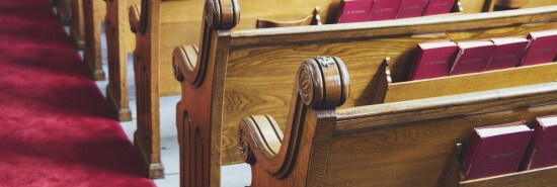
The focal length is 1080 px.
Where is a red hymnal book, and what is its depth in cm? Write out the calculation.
Location: (495, 150)
Opposite edges: (463, 170), (532, 129)
Apparent size = √((532 − 463)² + (170 − 129)²) = 80 px
True size ≈ 21.2 cm
Distance from the camera = focal length × true size ÷ apparent size = 1080 × 21.2 ÷ 80 = 286.2 cm
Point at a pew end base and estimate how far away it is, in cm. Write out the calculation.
Location: (147, 159)
Opposite edges: (134, 133), (159, 178)
Apparent size = √((159 − 134)² + (178 − 133)²) = 51 px
True size ≈ 19.9 cm
Distance from the camera = focal length × true size ÷ apparent size = 1080 × 19.9 ÷ 51 = 421.4 cm
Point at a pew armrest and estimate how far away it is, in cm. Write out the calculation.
Location: (298, 121)
Opposite edges: (252, 184), (342, 63)
Apparent size = √((342 − 252)² + (184 − 63)²) = 151 px
True size ≈ 38.2 cm
Distance from the camera = focal length × true size ÷ apparent size = 1080 × 38.2 ÷ 151 = 273.2 cm
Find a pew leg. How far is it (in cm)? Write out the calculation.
Location: (148, 115)
Opposite edges: (143, 49), (153, 178)
Apparent size = √((153 − 143)² + (178 − 49)²) = 129 px
True size ≈ 50.8 cm
Distance from the camera = focal length × true size ÷ apparent size = 1080 × 50.8 ÷ 129 = 425.3 cm
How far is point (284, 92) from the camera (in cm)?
349.7
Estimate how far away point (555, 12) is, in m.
3.63
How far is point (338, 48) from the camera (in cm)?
336.8
